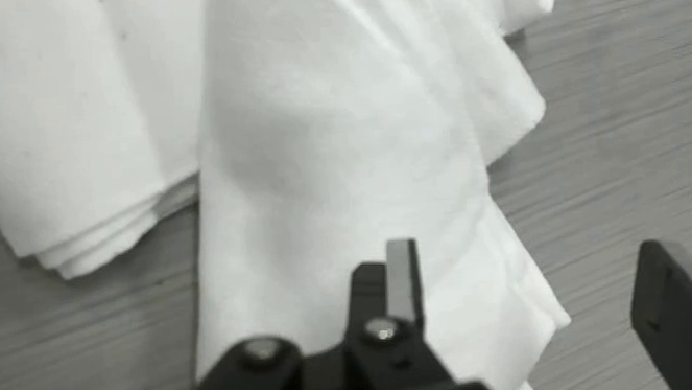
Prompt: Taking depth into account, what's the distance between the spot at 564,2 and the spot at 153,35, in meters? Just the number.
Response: 0.142

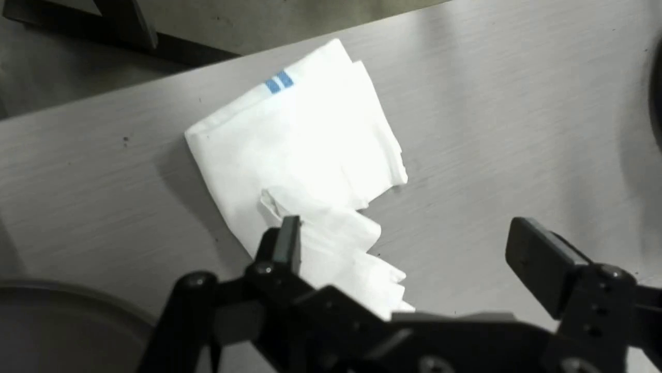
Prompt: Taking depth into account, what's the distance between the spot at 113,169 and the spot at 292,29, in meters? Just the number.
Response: 1.093

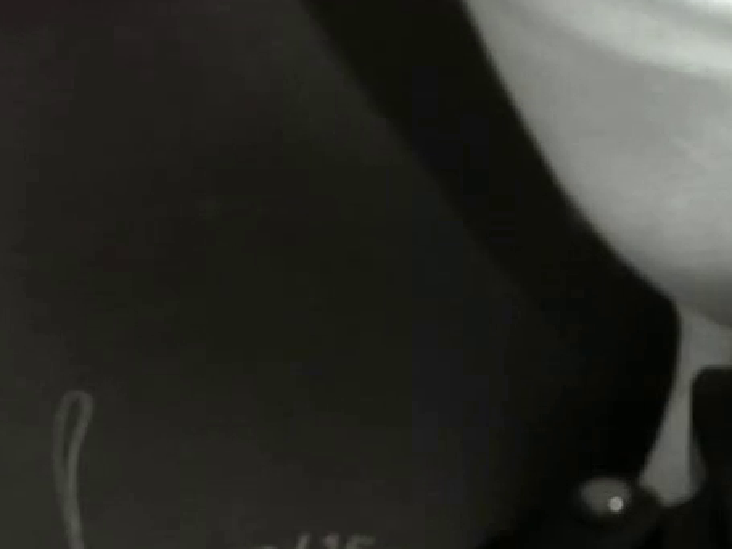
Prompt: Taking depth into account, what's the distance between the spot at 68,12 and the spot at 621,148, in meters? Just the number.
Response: 0.083

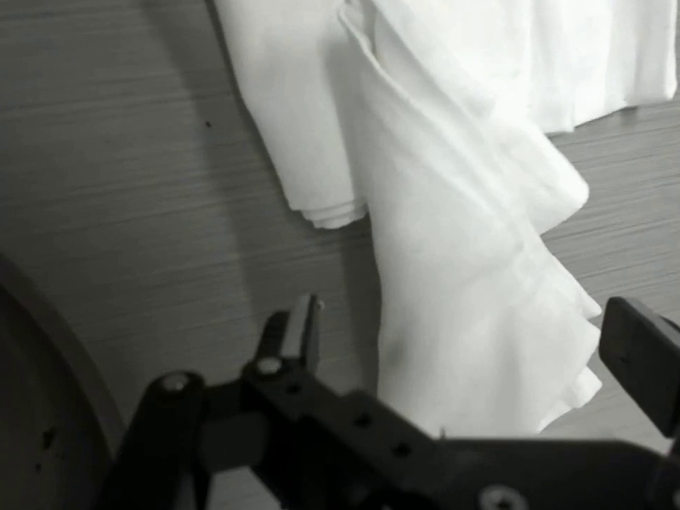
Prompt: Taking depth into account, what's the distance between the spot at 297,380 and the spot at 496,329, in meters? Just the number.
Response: 0.111

